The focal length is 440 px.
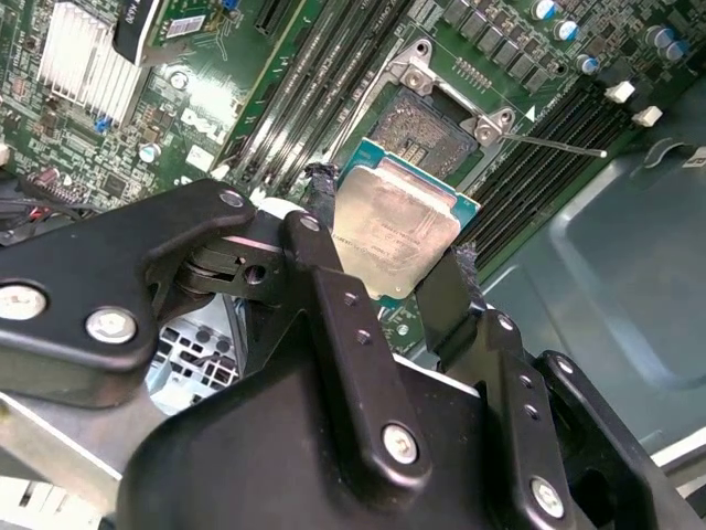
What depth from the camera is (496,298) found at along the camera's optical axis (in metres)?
0.265

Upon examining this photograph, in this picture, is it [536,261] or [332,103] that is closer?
[332,103]

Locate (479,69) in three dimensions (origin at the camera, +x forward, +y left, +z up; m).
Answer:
(0.214, -0.063, 0.095)

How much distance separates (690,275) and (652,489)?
11.9cm

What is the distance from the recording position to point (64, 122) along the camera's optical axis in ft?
0.783

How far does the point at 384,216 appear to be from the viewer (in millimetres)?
142

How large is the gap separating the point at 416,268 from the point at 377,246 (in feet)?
0.054

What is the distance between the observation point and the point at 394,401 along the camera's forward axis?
6.8 centimetres

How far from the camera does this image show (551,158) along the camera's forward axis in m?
0.235

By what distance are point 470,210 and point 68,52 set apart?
20.7 cm

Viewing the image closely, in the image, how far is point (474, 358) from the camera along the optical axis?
4.35 inches

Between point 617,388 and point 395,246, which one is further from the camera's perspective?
point 617,388

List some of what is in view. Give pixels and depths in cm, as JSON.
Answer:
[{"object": "cpu", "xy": [399, 237], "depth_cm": 14.6}]

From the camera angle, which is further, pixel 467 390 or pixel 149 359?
pixel 467 390

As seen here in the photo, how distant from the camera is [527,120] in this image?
0.743ft

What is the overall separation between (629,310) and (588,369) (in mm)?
30

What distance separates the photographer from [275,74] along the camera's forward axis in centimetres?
20.3

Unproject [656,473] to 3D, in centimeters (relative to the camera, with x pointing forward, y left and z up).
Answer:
(9.0, -6.3, -4.4)
